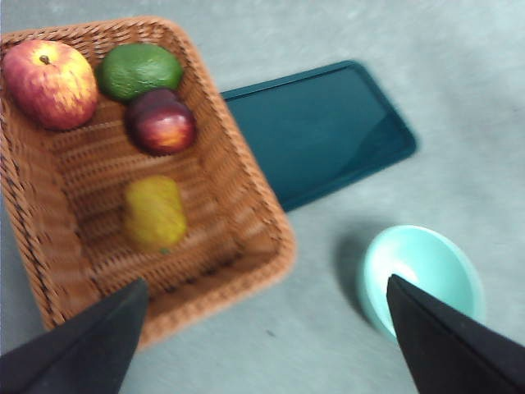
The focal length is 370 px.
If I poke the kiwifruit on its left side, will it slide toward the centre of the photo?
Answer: yes
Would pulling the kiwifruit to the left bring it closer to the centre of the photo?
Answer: no
